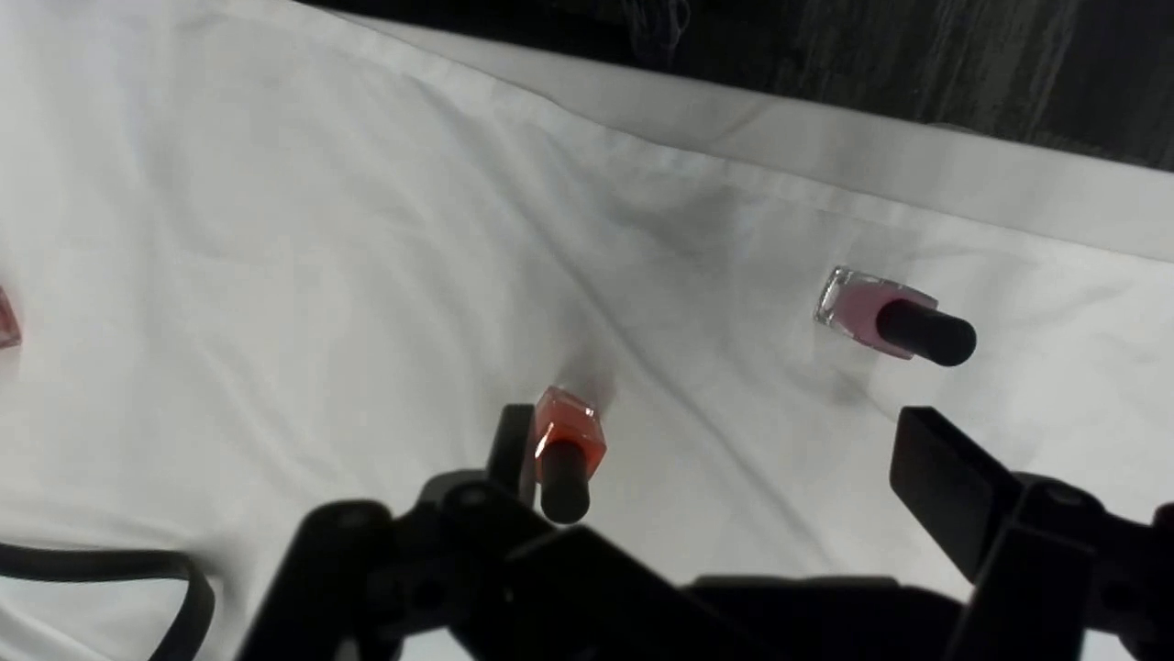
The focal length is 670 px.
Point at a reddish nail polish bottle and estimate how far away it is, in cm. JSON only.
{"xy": [874, 308], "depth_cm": 26.8}
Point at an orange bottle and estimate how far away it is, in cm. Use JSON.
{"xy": [569, 430], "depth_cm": 26.2}
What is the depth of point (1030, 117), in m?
1.293
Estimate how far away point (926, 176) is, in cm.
29.7
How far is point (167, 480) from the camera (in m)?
0.303
